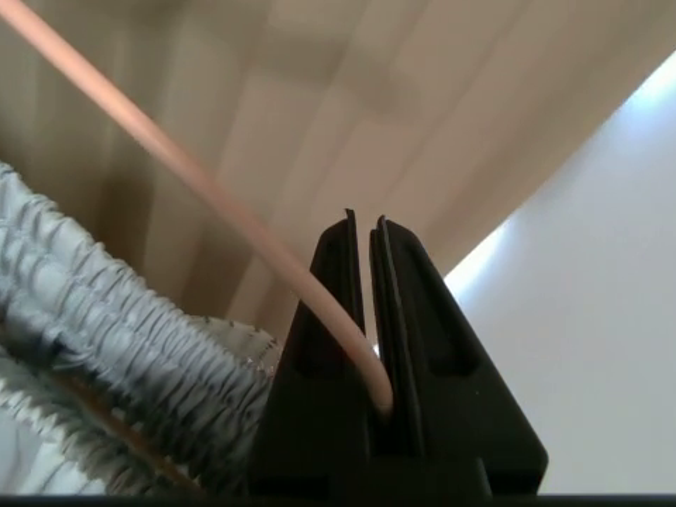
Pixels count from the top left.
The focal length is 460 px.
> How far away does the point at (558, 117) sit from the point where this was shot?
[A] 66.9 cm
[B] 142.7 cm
A
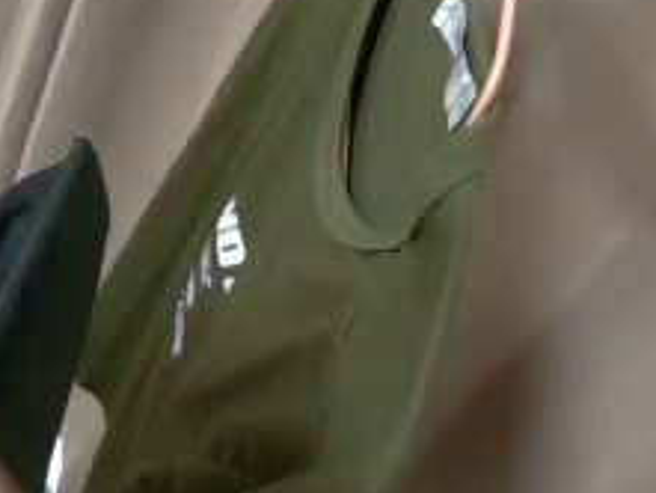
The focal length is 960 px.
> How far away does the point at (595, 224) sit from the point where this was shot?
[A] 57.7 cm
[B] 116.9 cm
A
